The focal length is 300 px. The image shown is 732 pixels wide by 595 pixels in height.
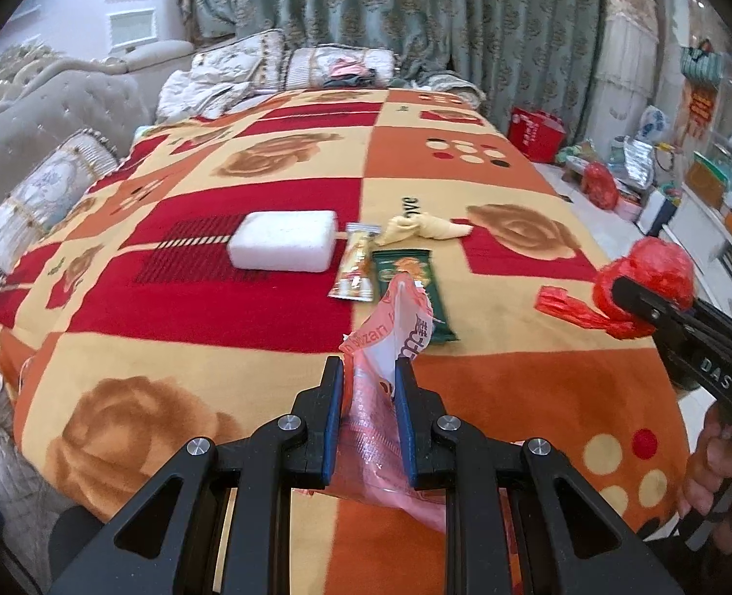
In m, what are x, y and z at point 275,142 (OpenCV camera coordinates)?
(-0.168, -0.288, 0.488)

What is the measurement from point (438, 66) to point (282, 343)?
196.2 centimetres

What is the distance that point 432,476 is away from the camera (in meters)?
0.06

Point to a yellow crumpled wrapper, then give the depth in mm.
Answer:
(420, 228), 279 mm

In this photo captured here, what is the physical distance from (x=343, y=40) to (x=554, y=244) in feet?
6.12

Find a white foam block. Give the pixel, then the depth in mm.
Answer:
[284, 240], 239 mm

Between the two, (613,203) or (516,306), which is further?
(613,203)

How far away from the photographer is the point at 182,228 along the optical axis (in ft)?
1.02

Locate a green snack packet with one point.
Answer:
[439, 308]

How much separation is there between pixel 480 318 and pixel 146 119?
1.74 meters

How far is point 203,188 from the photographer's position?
37.8cm

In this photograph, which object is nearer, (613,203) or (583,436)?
(583,436)

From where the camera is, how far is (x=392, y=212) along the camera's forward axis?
1.046 ft

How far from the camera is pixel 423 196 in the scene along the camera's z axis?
1.129ft

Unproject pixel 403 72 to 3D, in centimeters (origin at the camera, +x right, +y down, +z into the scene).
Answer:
(22.4, -133.5, 140.6)

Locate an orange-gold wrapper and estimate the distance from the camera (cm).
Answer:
(357, 269), 23.7 cm

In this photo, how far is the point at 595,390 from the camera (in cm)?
17.1

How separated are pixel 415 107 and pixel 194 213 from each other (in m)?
0.64

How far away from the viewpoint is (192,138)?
0.68 metres

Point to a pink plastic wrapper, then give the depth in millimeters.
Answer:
(396, 327), 115 millimeters

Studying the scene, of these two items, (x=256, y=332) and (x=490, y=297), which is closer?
(x=256, y=332)

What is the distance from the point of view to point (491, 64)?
1.48 m
